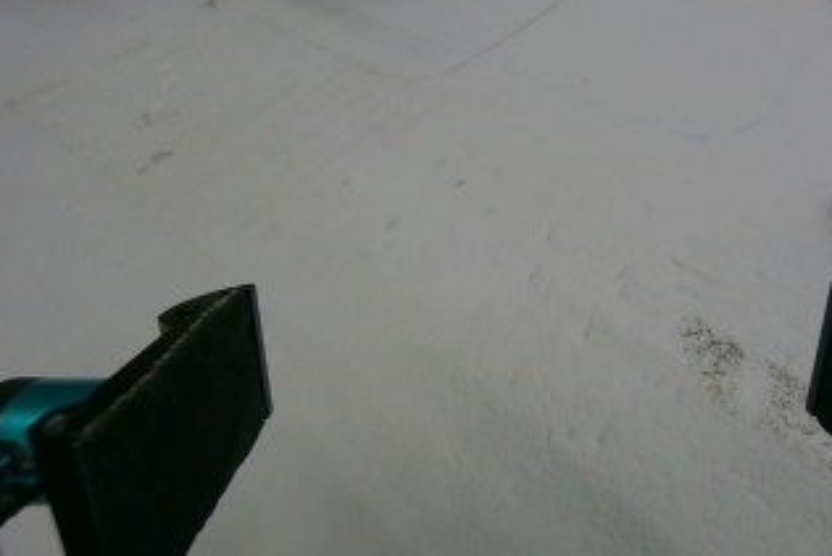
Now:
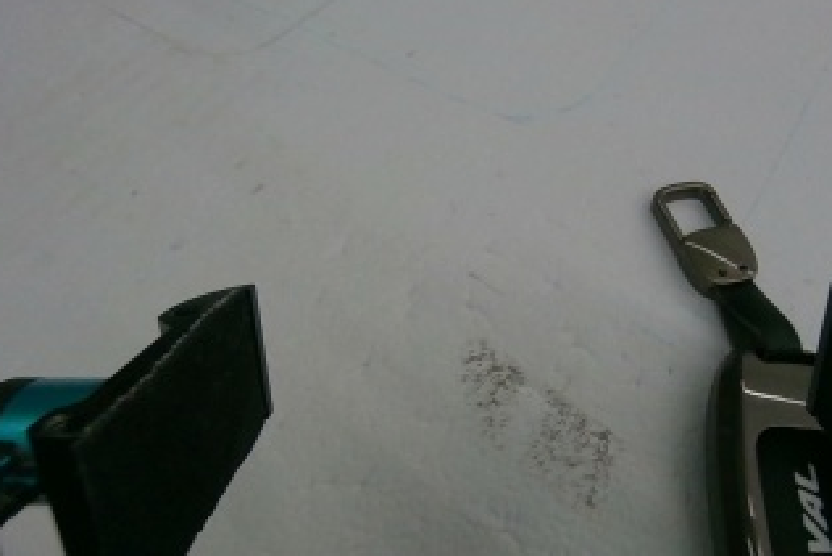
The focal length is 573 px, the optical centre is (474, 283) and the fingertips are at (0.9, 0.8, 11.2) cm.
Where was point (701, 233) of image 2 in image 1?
out of view
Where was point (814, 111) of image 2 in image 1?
out of view
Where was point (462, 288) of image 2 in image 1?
[668, 273]
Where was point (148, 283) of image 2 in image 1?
[368, 256]
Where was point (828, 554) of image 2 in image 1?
out of view
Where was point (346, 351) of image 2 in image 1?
[565, 321]
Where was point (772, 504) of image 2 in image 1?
out of view
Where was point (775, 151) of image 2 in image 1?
out of view
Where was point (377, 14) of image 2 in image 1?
[548, 50]
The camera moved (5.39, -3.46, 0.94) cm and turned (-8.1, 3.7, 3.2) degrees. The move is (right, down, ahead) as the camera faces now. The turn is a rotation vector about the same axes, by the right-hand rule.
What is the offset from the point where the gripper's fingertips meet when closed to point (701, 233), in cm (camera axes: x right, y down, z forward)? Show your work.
In image 1: out of view, so can't triangulate
Estimated depth ≈ 17.8 cm
Right of the camera = (x − centre x) × depth / focal length = (701 − 474) × 17.8 / 573 = 7.1 cm
Down from the camera = (y − centre y) × depth / focal length = (233 − 283) × 17.8 / 573 = -1.6 cm
From the fingertips = (right, down, depth) − fingertips = (7.1, -1.6, 17.8) − (0.9, 0.8, 11.2) = (6.2, -2.4, 6.6) cm
Is that point where the fingertips would close? no
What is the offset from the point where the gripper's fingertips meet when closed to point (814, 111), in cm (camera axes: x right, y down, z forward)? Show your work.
In image 1: out of view, so can't triangulate
Estimated depth ≈ 21.5 cm
Right of the camera = (x − centre x) × depth / focal length = (814 − 474) × 21.5 / 573 = 12.8 cm
Down from the camera = (y − centre y) × depth / focal length = (111 − 283) × 21.5 / 573 = -6.5 cm
From the fingertips = (right, down, depth) − fingertips = (12.8, -6.5, 21.5) − (0.9, 0.8, 11.2) = (11.9, -7.3, 10.3) cm
Is that point where the fingertips would close? no
